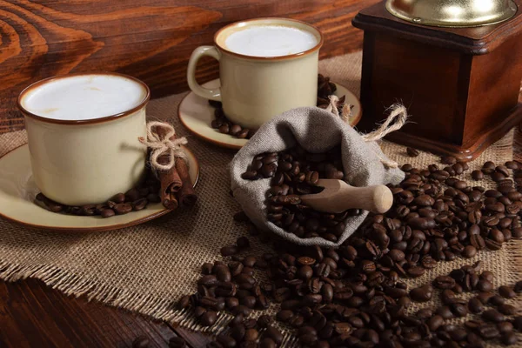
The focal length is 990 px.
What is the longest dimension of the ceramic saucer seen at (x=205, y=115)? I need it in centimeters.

Maybe 14.7 centimeters.

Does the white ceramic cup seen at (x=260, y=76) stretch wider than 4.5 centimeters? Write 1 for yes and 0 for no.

1

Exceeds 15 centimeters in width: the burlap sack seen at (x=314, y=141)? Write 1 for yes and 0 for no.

0

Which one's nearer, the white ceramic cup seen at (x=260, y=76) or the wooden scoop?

The wooden scoop, by the look of it.

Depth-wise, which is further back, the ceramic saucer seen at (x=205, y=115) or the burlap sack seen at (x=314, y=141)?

Probably the ceramic saucer.

